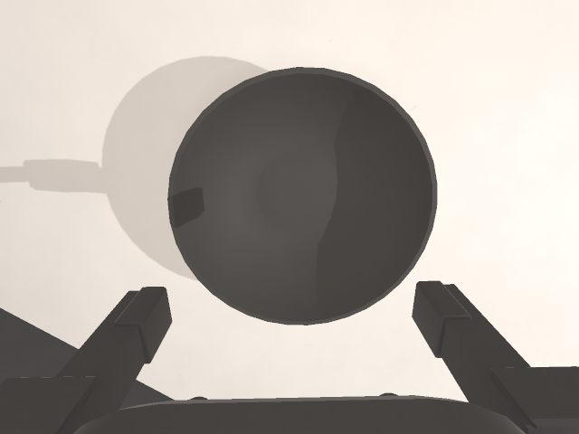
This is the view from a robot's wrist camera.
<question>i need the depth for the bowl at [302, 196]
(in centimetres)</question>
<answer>22.9 cm from the camera.</answer>
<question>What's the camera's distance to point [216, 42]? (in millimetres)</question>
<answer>199 mm from the camera.</answer>
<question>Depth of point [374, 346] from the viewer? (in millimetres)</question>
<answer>It's roughly 281 mm from the lens.</answer>
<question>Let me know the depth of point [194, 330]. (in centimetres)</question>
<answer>Estimated at 27.2 cm.</answer>
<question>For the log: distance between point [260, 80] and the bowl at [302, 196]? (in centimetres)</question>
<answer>Around 9.2 cm.</answer>
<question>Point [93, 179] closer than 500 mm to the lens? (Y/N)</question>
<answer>Y</answer>
